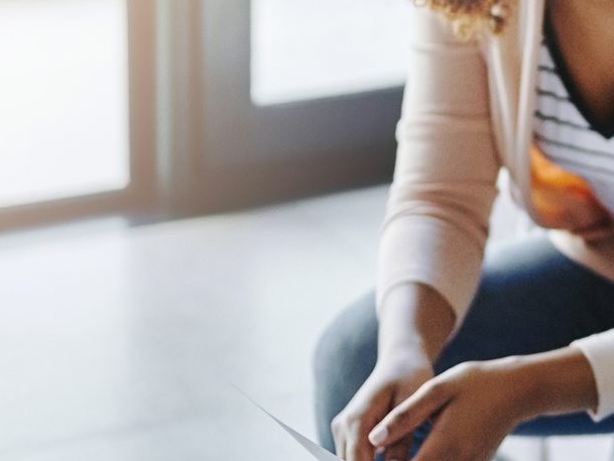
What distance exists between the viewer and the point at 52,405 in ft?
7.99

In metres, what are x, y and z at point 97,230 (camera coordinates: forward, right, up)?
(3.04, -0.33, 0.00)

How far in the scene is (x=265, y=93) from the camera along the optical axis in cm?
313

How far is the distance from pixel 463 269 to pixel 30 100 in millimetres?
1848

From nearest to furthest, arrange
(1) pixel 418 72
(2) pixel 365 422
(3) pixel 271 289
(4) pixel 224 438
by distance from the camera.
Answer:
(2) pixel 365 422
(1) pixel 418 72
(4) pixel 224 438
(3) pixel 271 289

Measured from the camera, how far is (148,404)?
7.99 feet

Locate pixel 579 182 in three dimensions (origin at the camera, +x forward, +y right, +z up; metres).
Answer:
(1.75, 0.25, 0.04)

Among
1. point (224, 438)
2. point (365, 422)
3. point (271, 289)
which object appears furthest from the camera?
point (271, 289)

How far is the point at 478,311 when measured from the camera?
1.75 meters

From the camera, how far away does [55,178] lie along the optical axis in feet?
10.3

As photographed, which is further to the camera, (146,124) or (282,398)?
(146,124)

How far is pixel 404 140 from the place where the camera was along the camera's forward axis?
1.76 metres

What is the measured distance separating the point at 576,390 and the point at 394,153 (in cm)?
178

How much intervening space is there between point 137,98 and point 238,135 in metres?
0.17

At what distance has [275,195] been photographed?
315 cm

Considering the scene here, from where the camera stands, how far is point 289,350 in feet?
8.46

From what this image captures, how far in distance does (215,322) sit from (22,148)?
0.70 meters

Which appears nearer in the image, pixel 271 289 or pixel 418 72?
pixel 418 72

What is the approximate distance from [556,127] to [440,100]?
0.11 meters

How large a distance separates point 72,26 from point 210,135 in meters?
0.76

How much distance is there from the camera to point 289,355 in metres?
2.57

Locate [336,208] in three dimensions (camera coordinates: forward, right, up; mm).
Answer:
(3109, 48, 36)

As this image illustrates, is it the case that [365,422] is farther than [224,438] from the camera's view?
No
